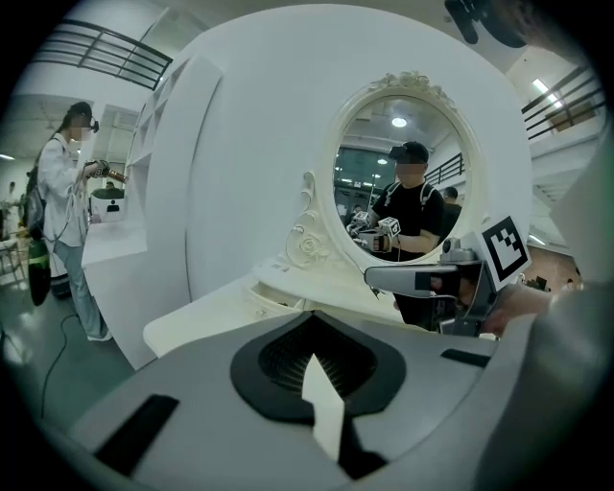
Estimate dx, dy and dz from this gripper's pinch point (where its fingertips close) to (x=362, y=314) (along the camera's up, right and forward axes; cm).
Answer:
(-15.2, 14.8, 27.4)

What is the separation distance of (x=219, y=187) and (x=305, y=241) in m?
0.509

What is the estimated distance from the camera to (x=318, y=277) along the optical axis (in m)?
0.459

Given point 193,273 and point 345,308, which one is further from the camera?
point 193,273

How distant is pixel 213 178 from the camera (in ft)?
1.992

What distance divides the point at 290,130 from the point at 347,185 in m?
0.300

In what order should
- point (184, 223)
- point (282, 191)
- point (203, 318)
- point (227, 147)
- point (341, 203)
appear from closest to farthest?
point (203, 318), point (341, 203), point (282, 191), point (227, 147), point (184, 223)

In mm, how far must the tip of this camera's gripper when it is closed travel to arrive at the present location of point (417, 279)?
109

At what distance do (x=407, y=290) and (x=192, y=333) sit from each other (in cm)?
41.5

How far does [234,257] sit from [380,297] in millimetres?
607

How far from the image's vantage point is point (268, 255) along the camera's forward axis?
1.810 feet

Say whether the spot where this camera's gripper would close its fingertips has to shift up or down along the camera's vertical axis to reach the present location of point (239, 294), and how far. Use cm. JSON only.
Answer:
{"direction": "down", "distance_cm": 11.4}

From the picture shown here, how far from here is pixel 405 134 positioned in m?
0.352

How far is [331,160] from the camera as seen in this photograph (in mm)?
416

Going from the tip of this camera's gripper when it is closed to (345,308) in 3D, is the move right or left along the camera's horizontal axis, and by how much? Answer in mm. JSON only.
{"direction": "right", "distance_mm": 87}

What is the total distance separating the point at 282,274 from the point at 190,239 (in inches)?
28.04

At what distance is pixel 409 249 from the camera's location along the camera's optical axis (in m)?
0.404

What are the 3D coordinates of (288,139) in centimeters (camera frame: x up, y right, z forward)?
(38.0, -7.4, 45.9)

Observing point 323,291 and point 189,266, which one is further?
point 189,266

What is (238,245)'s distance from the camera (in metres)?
0.601

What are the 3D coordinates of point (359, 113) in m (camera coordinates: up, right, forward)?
(0.429, 0.166, 0.367)

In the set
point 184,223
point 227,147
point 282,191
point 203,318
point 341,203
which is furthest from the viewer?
point 184,223

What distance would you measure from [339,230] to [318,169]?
201mm

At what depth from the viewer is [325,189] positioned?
423 mm

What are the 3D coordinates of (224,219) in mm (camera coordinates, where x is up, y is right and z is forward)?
(114, -386, 610)

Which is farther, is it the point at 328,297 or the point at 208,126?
the point at 208,126

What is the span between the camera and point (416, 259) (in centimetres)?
39.1
